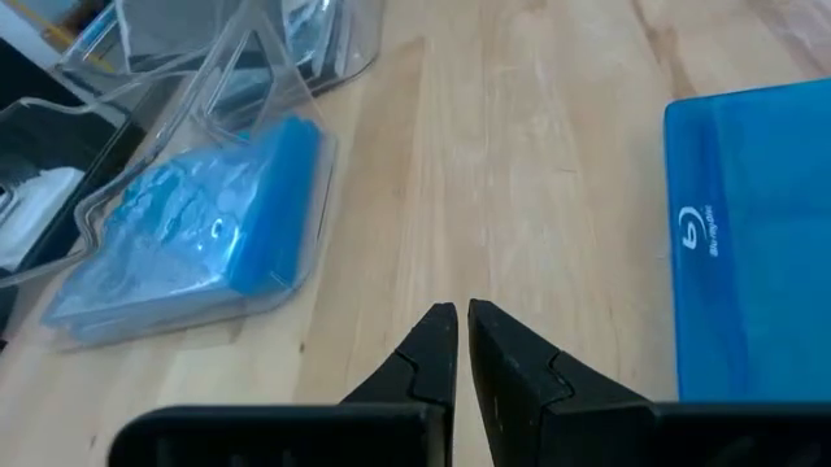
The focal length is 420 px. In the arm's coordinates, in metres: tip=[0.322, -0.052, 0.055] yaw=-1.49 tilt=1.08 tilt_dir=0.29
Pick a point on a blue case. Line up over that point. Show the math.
Blue case: pixel (745, 138)
Going straight down, the gripper lands at: (509, 394)
Error right in the image ≈ 0.107 m
Error up in the image ≈ 0.077 m
Image right, in the arm's axes = (cos(yaw), sin(yaw)) = (cos(-1.49), sin(-1.49)) = (0.081, -0.997)
Image up, in the arm's axes = (-sin(yaw), cos(yaw)) = (0.997, 0.081)
Move = error right × image right + error up × image up = 0.107 × (0.081, -0.997) + 0.077 × (0.997, 0.081) = (0.085, -0.100) m
New position = tip + move = (0.322, -0.052) + (0.085, -0.100) = (0.407, -0.152) m
Distance to move = √(0.085² + (-0.100)²) = 0.131 m
Lined up to begin with (within 0.02 m)? 0.131 ≥ 0.02, so no
